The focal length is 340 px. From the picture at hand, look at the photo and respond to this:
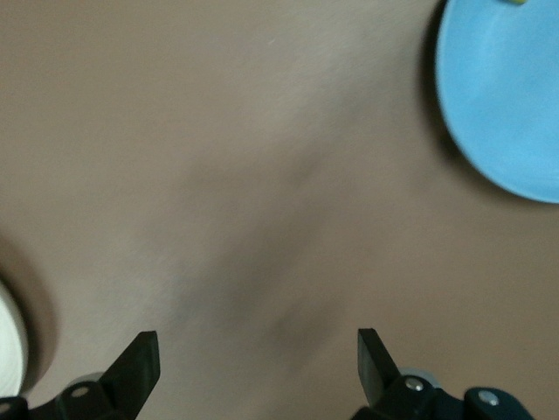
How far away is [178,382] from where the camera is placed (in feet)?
0.996

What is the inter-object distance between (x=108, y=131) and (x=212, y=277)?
0.140 metres

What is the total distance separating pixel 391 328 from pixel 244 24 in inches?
10.38

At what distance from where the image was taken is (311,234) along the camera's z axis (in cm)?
26.9

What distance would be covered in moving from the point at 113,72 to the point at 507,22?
279 millimetres

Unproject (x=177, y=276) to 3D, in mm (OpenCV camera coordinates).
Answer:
(-86, 54, 280)

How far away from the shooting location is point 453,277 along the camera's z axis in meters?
0.272

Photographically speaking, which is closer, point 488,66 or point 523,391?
point 488,66

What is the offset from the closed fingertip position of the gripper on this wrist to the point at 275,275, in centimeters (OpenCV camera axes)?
(0.6, -0.8, 11.3)

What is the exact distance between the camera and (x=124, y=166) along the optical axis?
26.2 cm

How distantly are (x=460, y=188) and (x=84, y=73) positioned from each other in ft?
0.967

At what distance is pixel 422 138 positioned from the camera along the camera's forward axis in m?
0.249

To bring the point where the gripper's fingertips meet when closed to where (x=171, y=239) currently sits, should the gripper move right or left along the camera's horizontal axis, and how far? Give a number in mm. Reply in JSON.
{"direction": "left", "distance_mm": 78}

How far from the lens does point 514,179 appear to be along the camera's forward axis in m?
0.234

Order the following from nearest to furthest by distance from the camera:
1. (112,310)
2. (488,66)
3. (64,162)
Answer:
(488,66)
(64,162)
(112,310)

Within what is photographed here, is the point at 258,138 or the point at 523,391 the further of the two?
the point at 523,391

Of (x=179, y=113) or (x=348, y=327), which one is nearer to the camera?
(x=179, y=113)

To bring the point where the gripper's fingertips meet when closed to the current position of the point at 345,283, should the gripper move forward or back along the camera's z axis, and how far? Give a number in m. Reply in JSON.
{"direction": "forward", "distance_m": 0.113}

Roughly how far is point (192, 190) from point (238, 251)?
0.200 ft

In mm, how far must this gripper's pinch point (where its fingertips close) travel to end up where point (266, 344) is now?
139

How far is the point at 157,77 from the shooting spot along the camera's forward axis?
0.247 metres

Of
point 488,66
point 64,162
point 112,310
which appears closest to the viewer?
point 488,66

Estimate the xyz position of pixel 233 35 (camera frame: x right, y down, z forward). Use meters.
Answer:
(-0.034, -0.125, 0.239)

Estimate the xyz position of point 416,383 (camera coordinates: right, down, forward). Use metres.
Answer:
(0.041, 0.053, 0.103)

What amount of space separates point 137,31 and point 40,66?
78 millimetres

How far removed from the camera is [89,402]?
98mm

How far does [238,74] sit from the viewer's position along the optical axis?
0.802ft
